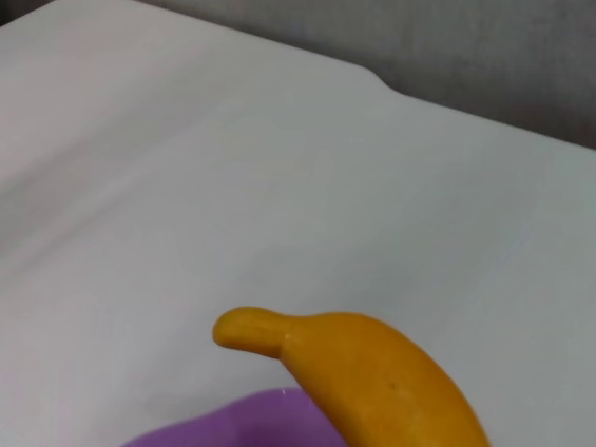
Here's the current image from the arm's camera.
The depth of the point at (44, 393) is 34 cm.
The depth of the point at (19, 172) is 48 cm.
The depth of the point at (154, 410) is 33 cm.
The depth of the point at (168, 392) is 34 cm.
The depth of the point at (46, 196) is 46 cm.
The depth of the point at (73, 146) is 50 cm.
